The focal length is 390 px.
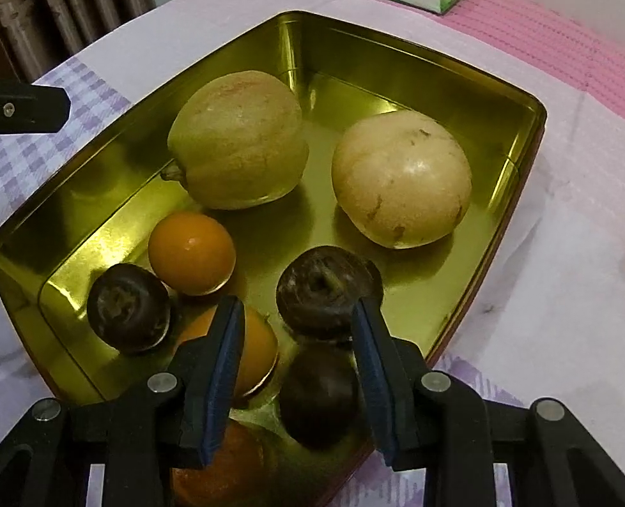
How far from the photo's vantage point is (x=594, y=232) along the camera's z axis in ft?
0.584

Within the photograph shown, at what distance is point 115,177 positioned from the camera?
18.6cm

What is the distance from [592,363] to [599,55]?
301 mm

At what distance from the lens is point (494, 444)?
66 millimetres

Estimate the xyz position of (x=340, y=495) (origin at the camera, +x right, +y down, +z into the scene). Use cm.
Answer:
(1.2, 9.3, 13.0)

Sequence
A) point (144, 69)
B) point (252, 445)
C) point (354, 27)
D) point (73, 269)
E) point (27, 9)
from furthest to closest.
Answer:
1. point (27, 9)
2. point (144, 69)
3. point (354, 27)
4. point (73, 269)
5. point (252, 445)

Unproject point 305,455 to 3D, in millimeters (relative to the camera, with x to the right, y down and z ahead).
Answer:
(-2, 78, 138)

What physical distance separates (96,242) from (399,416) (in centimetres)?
18.1

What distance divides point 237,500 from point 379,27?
1.088 ft

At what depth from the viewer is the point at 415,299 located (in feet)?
0.552

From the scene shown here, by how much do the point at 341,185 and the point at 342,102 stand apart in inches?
3.71

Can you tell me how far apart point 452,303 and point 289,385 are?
0.261 ft

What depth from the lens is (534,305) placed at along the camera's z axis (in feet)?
0.530

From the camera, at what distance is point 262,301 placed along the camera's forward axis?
0.565ft

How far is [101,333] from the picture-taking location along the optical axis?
0.147 metres

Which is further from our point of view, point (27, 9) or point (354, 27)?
point (27, 9)

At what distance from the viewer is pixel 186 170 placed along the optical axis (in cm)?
15.9

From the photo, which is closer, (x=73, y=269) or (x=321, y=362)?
(x=321, y=362)

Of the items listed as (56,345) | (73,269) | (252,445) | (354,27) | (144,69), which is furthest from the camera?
(144,69)

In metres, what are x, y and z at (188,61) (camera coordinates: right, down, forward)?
(-0.098, -0.150, 0.273)

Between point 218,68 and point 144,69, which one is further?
point 144,69

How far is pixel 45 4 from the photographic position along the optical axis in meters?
0.673
